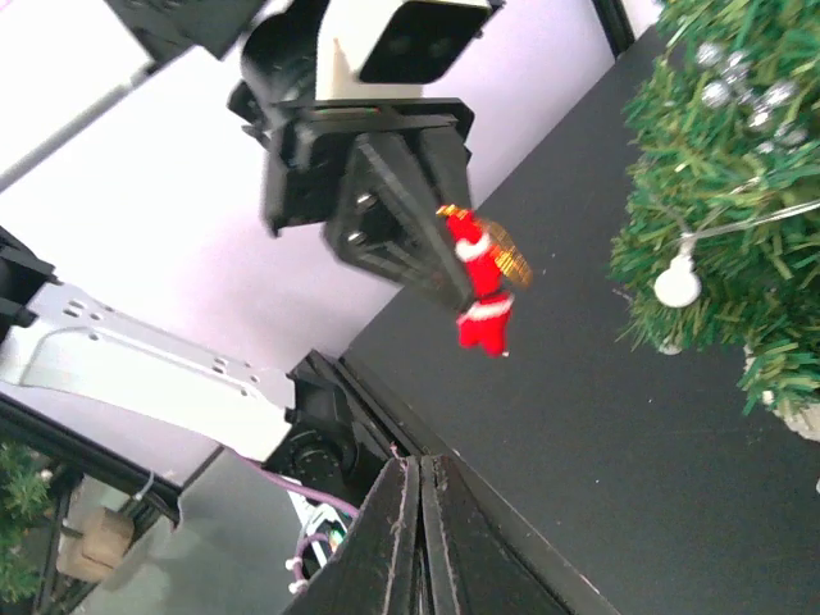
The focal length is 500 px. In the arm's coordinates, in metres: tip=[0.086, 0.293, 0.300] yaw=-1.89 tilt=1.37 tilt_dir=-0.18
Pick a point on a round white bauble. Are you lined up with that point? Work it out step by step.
Round white bauble: pixel (675, 282)
Spot straight below the gripper: below the image
Offset right in the image ≈ 0.065 m
Offset up in the image ≈ 0.103 m
Image right, in the arm's axes = (cos(yaw), sin(yaw)) = (cos(-1.89), sin(-1.89)) = (-0.314, -0.949)
Image up, in the arm's axes = (-sin(yaw), cos(yaw)) = (0.949, -0.314)
Move = offset right · image right + offset up · image up = 0.065 · (-0.314, -0.949) + 0.103 · (0.949, -0.314) = (0.077, -0.094) m
Goal = tip + move = (0.086, 0.293) + (0.077, -0.094) = (0.163, 0.199) m
Distance to move = √(0.077² + (-0.094)²) = 0.122 m
Lined up (within 0.02 m)? 0.122 ≥ 0.02, so no
